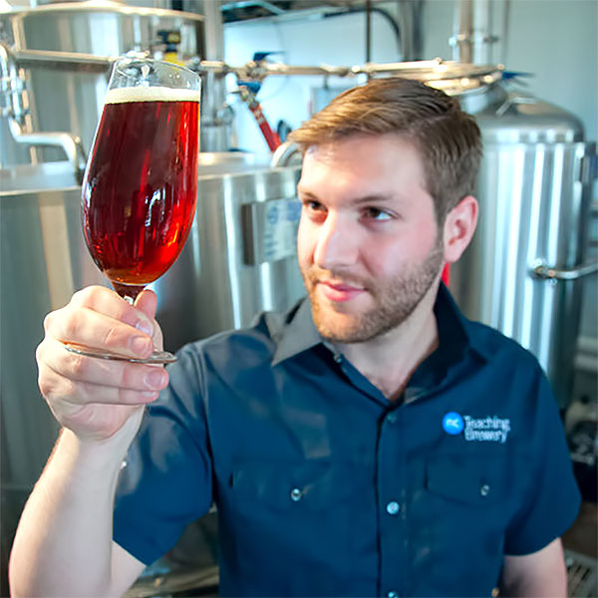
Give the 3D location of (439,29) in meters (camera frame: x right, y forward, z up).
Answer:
(0.54, 2.36, 1.03)

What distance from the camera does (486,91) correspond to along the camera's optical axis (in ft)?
5.70

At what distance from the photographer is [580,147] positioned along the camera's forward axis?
5.65ft

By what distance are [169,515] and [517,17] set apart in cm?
211

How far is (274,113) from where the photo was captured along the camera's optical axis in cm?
235

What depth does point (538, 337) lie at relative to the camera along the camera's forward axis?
6.07 ft

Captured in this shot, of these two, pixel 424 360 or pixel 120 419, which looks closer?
pixel 120 419

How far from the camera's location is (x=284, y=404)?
32.6 inches

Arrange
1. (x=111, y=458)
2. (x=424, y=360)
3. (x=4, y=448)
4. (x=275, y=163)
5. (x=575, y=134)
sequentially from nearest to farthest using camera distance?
(x=111, y=458), (x=4, y=448), (x=424, y=360), (x=275, y=163), (x=575, y=134)

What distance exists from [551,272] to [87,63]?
1.33m

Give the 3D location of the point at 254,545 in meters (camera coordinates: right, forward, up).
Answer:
(-0.06, 0.82, -0.33)

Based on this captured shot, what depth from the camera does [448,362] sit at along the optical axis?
0.89 m

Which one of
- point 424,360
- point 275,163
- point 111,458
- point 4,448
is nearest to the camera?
point 111,458

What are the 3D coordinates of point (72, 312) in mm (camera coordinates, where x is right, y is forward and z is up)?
(-142, 386, -8)

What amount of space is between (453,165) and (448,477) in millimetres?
432

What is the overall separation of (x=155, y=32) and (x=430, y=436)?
33.5 inches

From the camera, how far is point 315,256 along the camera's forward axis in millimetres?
812

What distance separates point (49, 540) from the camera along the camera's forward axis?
555mm

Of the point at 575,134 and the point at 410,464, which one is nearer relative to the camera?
the point at 410,464

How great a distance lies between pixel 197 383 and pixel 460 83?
3.49 ft

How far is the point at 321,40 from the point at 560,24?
3.14 ft

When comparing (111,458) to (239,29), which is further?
(239,29)

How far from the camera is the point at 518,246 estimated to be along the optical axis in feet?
5.75
